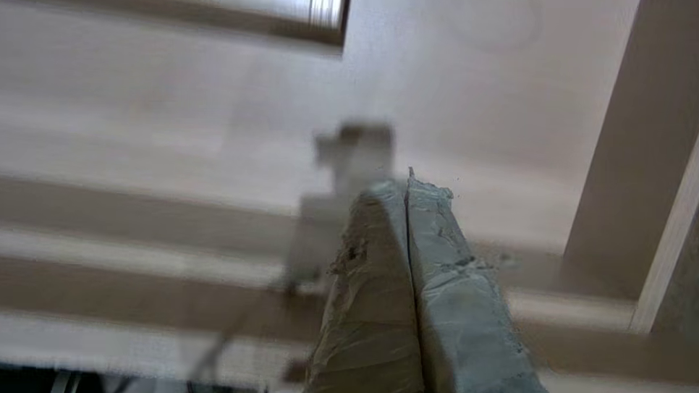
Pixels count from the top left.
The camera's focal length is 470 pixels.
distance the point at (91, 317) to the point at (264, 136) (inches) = 8.3
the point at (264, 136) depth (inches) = 16.7
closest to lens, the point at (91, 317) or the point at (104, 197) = point at (91, 317)
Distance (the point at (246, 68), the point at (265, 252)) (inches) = 6.4
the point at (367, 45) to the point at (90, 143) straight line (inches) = 10.2
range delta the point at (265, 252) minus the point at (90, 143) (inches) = -2.5
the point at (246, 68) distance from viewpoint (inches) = 16.1
